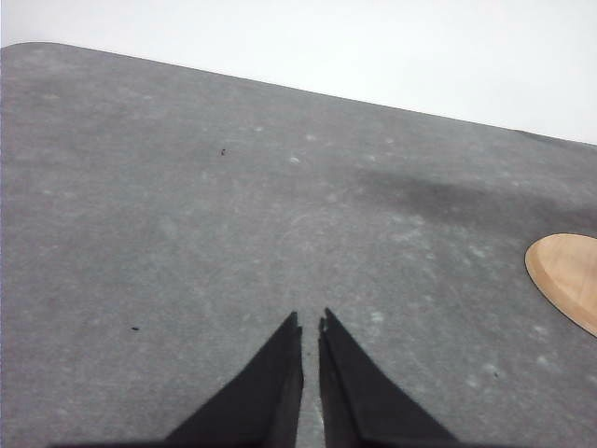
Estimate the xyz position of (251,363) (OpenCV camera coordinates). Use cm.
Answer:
(-1.3, 3.1, 9.4)

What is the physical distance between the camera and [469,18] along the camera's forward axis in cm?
64.1

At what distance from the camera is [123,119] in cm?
47.9

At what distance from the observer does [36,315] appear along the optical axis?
0.792ft

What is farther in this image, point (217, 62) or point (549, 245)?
point (217, 62)

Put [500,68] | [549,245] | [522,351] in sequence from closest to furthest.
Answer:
[522,351], [549,245], [500,68]

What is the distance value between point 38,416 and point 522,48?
745 mm

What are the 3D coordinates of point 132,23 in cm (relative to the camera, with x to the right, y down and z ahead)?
(-27.1, -30.5, 65.1)

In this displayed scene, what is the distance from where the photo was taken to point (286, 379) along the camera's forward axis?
87mm

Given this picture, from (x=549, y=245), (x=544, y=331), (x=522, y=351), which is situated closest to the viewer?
(x=522, y=351)

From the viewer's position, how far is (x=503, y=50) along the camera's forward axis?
66.4 cm

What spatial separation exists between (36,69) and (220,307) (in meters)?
0.485

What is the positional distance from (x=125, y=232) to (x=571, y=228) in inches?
17.52

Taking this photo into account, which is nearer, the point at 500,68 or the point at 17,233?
the point at 17,233

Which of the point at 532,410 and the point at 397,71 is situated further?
the point at 397,71

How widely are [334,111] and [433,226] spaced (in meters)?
0.302

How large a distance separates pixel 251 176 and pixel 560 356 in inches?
11.81

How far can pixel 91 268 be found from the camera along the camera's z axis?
0.918 ft

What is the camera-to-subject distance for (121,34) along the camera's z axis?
0.659 metres

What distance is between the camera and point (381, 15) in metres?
0.640

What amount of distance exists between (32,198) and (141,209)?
80 millimetres

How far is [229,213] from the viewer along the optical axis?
36.3cm

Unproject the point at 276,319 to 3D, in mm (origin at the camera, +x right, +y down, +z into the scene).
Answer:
(-22, 62, 272)
